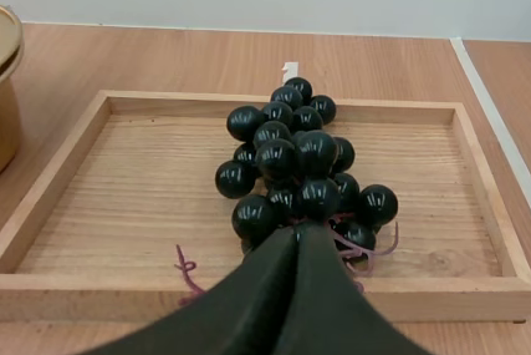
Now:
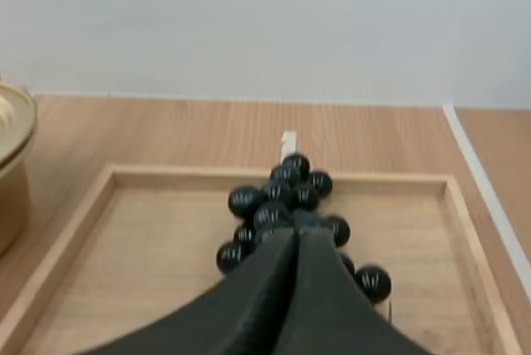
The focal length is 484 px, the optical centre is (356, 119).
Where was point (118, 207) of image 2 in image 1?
[114, 132]
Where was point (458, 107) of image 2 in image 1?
[466, 40]
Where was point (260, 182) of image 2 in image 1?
[261, 105]
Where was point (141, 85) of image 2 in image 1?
[135, 13]
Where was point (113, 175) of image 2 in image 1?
[108, 100]
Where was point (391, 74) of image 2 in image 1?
[397, 2]
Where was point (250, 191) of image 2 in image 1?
[249, 110]
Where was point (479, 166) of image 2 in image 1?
[488, 96]
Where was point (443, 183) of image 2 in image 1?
[451, 111]
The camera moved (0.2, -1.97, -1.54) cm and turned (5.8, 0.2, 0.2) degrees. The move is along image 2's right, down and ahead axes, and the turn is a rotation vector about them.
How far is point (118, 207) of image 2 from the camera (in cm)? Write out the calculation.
In image 1: (114, 132)
Lens distortion: small
Without the rotation = (114, 132) rotated by (-5.8, -0.2, -0.2) degrees = (110, 182)
Shift in y = 182 - 207 = -25 px
Pixels from centre = 182 - 119 = 63 px
Depth = (focal length · move down - pixels from centre · move ahead) / shift = (484 · (-1.97) - 63 · (-1.54)) / (-25) = (-953.48 - (-97.02)) / (-25) = -856.46 / (-25) = 34.3 cm
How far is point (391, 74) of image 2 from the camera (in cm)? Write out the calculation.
In image 1: (397, 2)
Lens distortion: small
Without the rotation = (397, 2) rotated by (-5.8, -0.2, -0.2) degrees = (394, 53)
Shift in y = 53 - 74 = -21 px
Pixels from centre = 53 - 119 = -66 px
Depth = (focal length · move down - pixels from centre · move ahead) / shift = (484 · (-1.97) - (-66) · (-1.54)) / (-21) = (-953.48 - 101.64) / (-21) = -1055.12 / (-21) = 50.2 cm
